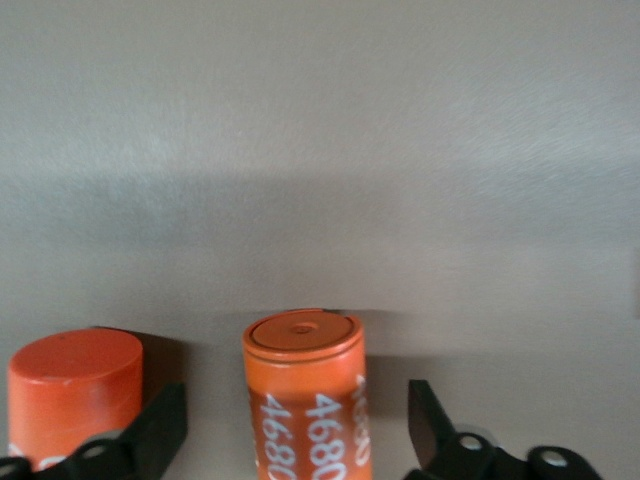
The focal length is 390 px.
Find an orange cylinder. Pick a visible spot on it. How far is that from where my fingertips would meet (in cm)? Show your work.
Where the fingertips would meet: pixel (298, 391), depth: about 16.4 cm
Orange cylinder: pixel (303, 354), depth: about 13.0 cm
Forward = object depth - fingertip depth = 13.0 - 16.4 = -3.4 cm
Right of the fingertips: about 0.4 cm
Down from the fingertips: about -2.5 cm
Total distance = sqrt(forward^2 + right^2 + down^2) = sqrt((-3.4)^2 + 0.4^2 + (-2.5)^2) = 4.2 cm
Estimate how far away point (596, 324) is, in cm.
15.4
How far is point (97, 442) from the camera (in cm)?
10.6
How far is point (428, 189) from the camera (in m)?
0.153
